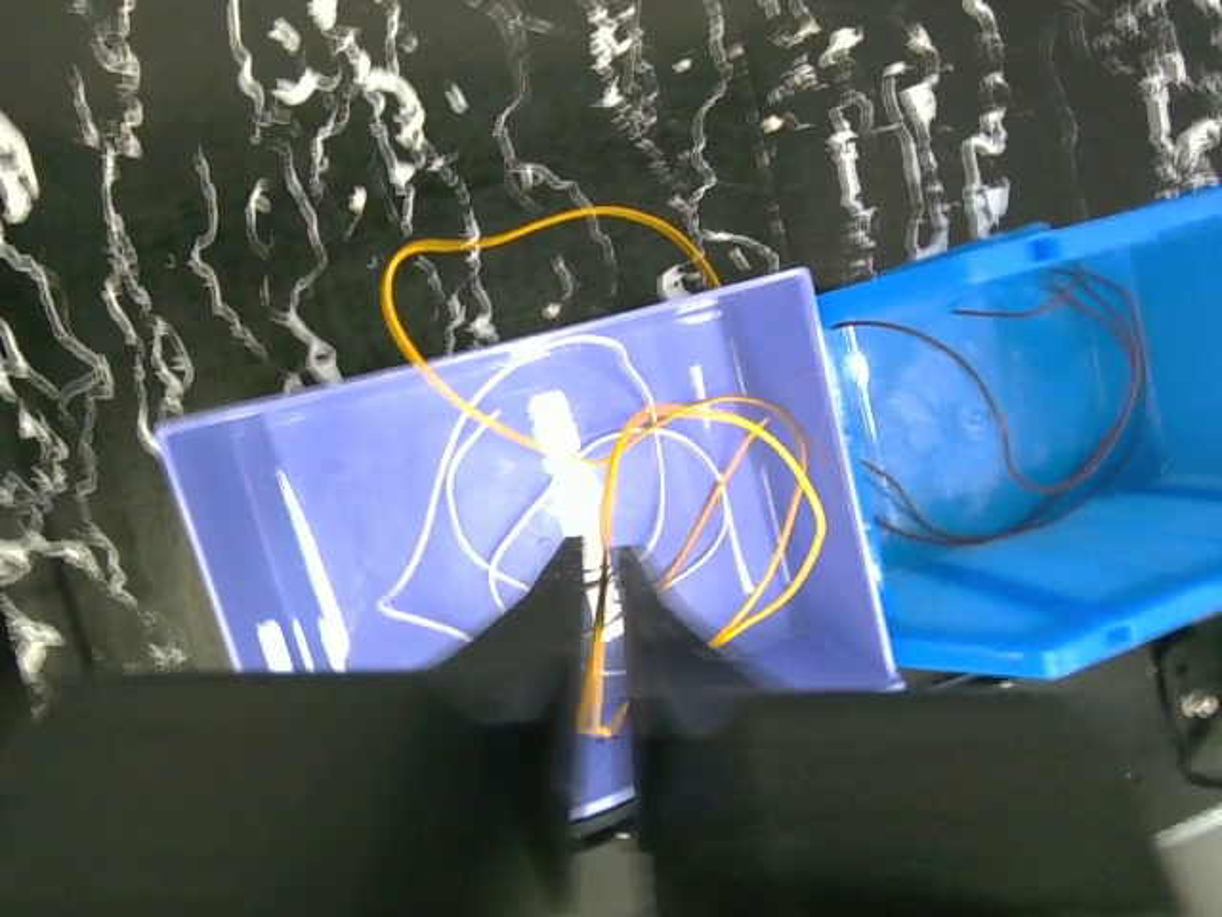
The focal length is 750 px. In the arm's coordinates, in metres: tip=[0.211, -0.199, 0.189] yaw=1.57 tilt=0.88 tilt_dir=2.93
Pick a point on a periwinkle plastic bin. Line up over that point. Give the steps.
Periwinkle plastic bin: pixel (251, 518)
Spot straight below the gripper: (508, 503)
Offset right in the picture: about -0.101 m
Offset up in the picture: about -0.006 m
Picture right, in the arm's axes = (cos(yaw), sin(yaw)) = (cos(1.57), sin(1.57)) = (0.001, 1.000)
Picture up, in the arm's axes = (-sin(yaw), cos(yaw)) = (-1.000, 0.001)
Move = offset right * picture right + offset up * picture up = -0.101 * (0.001, 1.000) + (-0.006) * (-1.000, 0.001) = (0.006, -0.101) m
Goal = tip + move = (0.211, -0.199) + (0.006, -0.101) = (0.217, -0.300) m
Distance to move = sqrt(0.006^2 + (-0.101)^2) = 0.101 m
Lined up before moving (within 0.02 m)? 0.101 >= 0.02, so no
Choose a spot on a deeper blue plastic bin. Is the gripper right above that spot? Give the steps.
Deeper blue plastic bin: pixel (1146, 575)
Spot straight below the gripper: (508, 503)
Offset right in the picture: about 0.243 m
Offset up in the picture: about -0.024 m
Picture right, in the arm's axes = (cos(yaw), sin(yaw)) = (cos(1.57), sin(1.57)) = (0.001, 1.000)
Picture up, in the arm's axes = (-sin(yaw), cos(yaw)) = (-1.000, 0.001)
Move = offset right * picture right + offset up * picture up = 0.243 * (0.001, 1.000) + (-0.024) * (-1.000, 0.001) = (0.024, 0.243) m
Goal = tip + move = (0.211, -0.199) + (0.024, 0.243) = (0.235, 0.044) m
Distance to move = sqrt(0.024^2 + 0.243^2) = 0.244 m
Lined up (within 0.02 m)? 0.244 >= 0.02, so no
